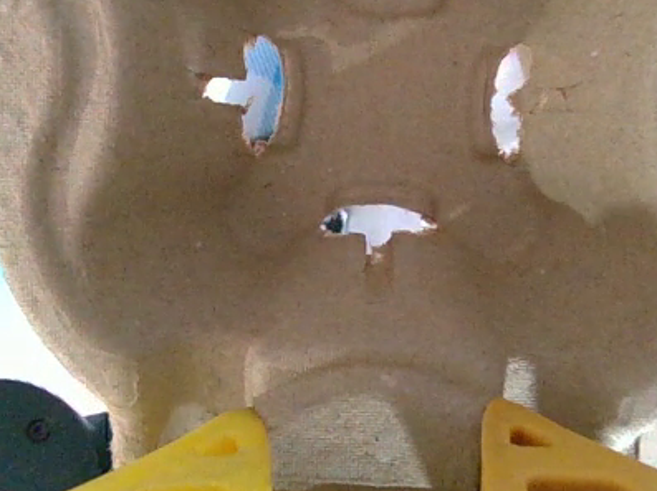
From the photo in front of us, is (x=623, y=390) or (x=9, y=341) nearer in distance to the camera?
(x=623, y=390)

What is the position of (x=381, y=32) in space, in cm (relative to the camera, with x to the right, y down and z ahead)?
(1.0, -3.9, 11.5)

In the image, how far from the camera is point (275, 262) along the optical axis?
110 millimetres

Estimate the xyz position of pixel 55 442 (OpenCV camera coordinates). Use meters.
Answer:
(-0.074, 0.054, 0.185)

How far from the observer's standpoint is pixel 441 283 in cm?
9.9

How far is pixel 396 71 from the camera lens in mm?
116

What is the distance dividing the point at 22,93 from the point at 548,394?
8.0 cm

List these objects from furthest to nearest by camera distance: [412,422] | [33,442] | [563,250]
[33,442], [563,250], [412,422]

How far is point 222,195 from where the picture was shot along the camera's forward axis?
0.111m

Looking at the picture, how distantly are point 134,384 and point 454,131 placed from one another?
68 mm

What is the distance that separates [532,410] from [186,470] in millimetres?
44

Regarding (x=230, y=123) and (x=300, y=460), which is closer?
(x=300, y=460)

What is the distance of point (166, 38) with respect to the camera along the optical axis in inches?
3.77

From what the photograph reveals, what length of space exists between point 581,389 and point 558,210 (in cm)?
3.1

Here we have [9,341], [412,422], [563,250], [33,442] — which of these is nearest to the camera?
[412,422]

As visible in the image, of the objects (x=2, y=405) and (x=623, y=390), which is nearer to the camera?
(x=623, y=390)

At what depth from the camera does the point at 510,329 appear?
3.73 inches

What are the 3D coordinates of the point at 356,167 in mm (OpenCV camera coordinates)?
(5, -14, 118)

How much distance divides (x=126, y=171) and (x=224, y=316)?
25 mm

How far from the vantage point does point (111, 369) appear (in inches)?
3.61

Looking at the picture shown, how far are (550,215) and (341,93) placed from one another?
1.67 inches

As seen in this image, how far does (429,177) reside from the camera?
0.385ft

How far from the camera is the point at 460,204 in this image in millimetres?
116
